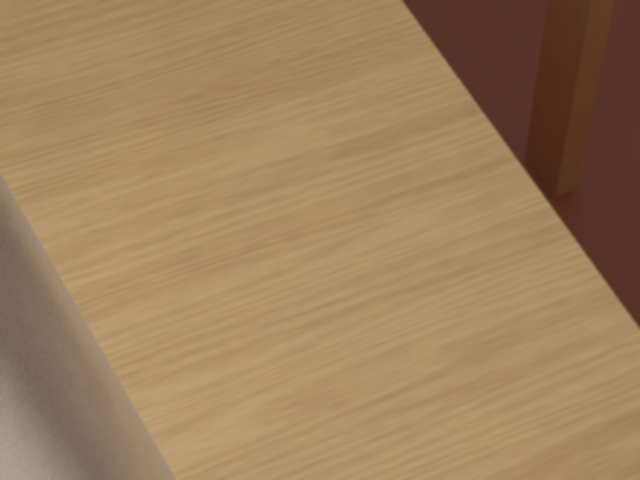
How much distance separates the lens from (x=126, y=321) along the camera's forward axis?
32.10 inches

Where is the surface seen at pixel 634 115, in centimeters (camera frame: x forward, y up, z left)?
(193.2, 18.1, -45.8)

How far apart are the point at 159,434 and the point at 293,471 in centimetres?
8.1

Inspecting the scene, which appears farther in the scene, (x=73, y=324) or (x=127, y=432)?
(x=127, y=432)

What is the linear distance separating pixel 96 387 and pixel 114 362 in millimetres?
433

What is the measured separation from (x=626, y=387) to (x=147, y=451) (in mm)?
429

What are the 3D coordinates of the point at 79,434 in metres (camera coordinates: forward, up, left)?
(0.362, -0.053, 0.066)

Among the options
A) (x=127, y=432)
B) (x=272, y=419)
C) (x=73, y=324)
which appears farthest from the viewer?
(x=272, y=419)

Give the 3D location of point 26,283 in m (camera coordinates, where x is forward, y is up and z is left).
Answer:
(0.322, -0.011, 0.071)

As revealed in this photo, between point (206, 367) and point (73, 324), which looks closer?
point (73, 324)

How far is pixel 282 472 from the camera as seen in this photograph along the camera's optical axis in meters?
0.747

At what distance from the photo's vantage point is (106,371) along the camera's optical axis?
1.270 ft

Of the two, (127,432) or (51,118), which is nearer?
(127,432)

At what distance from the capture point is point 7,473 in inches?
13.54

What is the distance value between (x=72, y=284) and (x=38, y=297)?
20.17 inches

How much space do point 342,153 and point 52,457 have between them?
56.5 cm

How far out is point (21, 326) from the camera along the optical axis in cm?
32.3

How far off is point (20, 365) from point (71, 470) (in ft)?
0.172

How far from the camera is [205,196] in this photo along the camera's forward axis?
34.61 inches

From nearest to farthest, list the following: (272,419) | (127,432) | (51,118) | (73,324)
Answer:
(73,324)
(127,432)
(272,419)
(51,118)

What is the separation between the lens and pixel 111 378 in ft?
1.286

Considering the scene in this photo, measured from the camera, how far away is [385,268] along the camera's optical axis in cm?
83.8

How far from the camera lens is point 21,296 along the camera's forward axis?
0.321 metres
